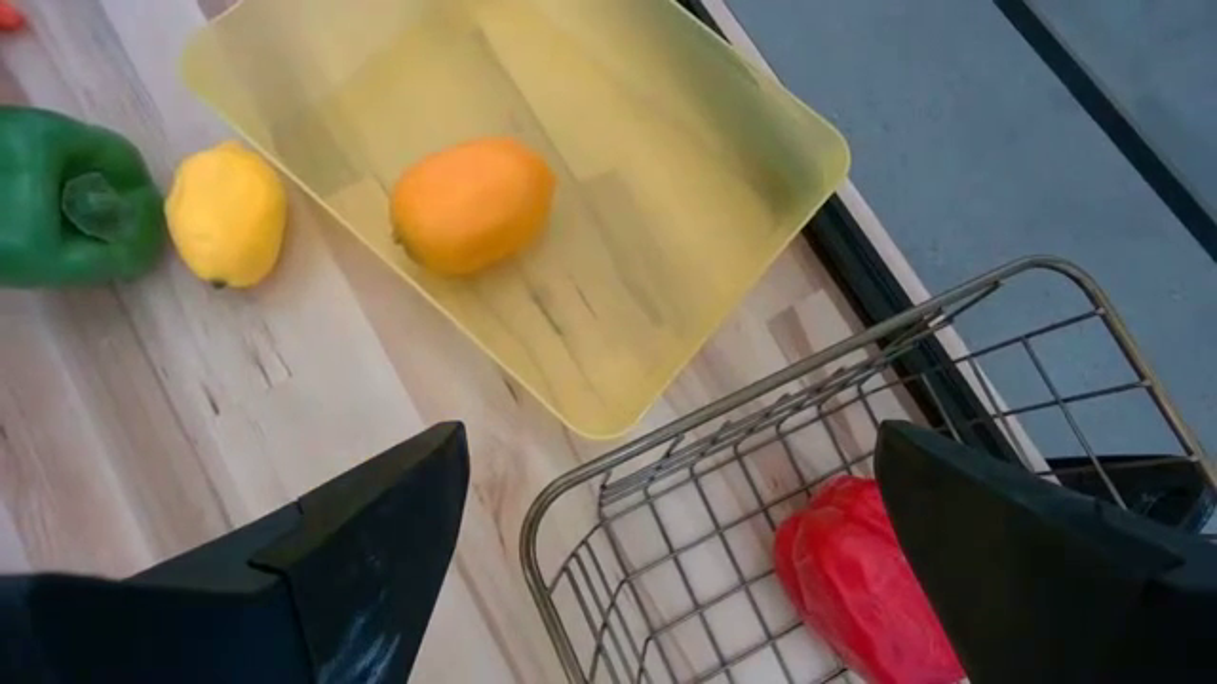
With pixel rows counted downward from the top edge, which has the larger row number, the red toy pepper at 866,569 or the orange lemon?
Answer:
the red toy pepper
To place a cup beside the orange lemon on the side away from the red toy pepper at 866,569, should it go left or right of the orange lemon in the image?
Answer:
left
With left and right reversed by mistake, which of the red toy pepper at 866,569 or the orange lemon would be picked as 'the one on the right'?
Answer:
the orange lemon
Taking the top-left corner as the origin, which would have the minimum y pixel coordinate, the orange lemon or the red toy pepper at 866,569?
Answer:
the orange lemon
